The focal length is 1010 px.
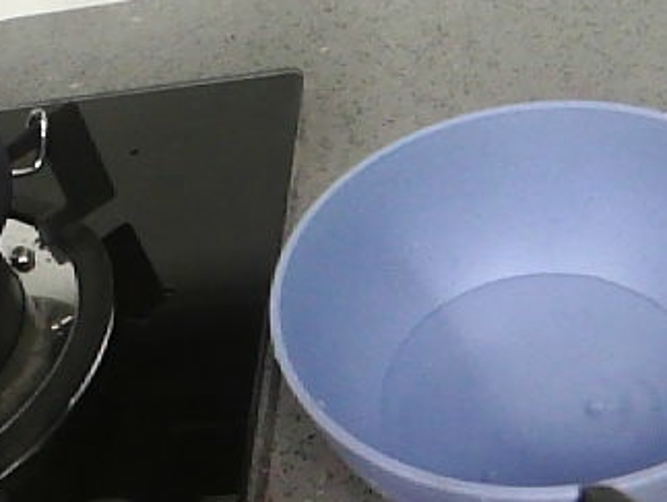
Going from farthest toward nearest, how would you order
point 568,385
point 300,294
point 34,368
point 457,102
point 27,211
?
point 457,102 > point 27,211 > point 34,368 > point 568,385 > point 300,294

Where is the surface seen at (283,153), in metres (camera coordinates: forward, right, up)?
(0.454, -0.022, 0.043)

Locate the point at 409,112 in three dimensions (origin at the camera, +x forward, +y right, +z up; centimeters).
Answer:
(46.4, 3.5, 6.3)

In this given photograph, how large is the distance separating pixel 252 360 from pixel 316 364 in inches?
2.96

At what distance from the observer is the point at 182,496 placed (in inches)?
12.96

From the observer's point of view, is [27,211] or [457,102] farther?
[457,102]

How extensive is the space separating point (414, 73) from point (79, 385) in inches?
8.66

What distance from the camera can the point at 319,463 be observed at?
1.090 feet

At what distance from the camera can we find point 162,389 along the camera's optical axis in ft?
1.201

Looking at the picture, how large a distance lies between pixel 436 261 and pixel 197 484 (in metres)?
0.109

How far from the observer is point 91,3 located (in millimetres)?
597

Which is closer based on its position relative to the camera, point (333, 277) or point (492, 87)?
point (333, 277)

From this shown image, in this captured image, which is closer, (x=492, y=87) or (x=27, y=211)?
(x=27, y=211)

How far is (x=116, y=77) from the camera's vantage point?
0.533 m

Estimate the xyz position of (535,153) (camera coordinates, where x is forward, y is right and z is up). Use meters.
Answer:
(0.334, 0.067, 0.032)

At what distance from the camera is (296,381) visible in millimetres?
263

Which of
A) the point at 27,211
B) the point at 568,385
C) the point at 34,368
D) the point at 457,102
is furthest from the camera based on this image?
the point at 457,102

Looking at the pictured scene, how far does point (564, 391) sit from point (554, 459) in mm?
26

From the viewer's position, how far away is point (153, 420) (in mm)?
356

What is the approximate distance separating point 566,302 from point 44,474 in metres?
0.189

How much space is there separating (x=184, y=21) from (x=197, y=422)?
0.281m

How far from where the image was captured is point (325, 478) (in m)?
0.328

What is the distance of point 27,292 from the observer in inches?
16.00
